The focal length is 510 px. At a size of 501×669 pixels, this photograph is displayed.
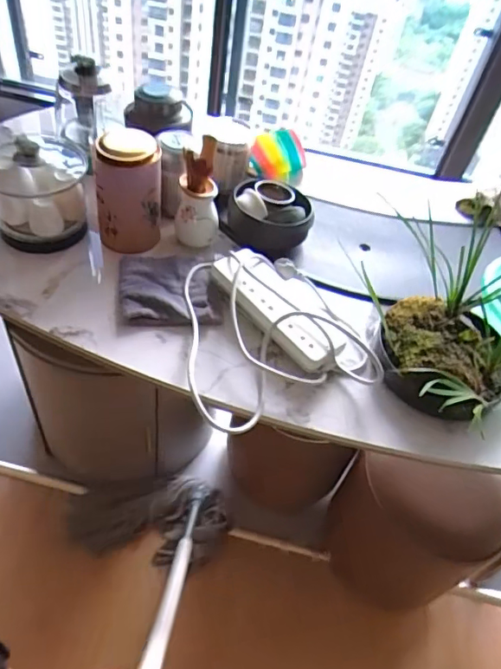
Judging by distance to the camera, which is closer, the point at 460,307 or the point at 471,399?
the point at 471,399

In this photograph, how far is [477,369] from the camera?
2.307ft

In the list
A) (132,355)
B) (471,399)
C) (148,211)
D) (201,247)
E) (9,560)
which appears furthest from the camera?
(9,560)

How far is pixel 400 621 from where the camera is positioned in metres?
1.211

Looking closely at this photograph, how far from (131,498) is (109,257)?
694 mm

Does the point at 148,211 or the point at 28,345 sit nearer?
the point at 148,211

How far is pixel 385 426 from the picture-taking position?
0.696 m

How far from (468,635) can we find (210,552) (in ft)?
2.013

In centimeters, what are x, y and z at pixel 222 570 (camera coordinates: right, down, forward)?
(-6.6, 55.1, 121.3)

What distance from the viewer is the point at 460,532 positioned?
0.974 metres

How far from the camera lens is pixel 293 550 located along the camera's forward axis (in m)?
1.270

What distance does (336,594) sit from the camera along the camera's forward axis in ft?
4.042

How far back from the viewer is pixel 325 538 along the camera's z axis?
1.287 m

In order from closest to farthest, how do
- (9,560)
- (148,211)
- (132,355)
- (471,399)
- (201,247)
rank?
1. (471,399)
2. (132,355)
3. (148,211)
4. (201,247)
5. (9,560)

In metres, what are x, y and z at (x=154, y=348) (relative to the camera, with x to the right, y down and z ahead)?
(-0.134, 0.020, 0.714)

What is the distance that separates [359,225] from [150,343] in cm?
46.6

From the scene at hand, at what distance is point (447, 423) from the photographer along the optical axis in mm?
705

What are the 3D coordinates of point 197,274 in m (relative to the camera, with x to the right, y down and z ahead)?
(-0.082, -0.094, 0.794)

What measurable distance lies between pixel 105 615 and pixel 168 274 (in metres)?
0.835

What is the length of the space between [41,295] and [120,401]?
51.5cm

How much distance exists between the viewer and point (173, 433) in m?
1.263

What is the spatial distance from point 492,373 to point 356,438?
21.6 cm
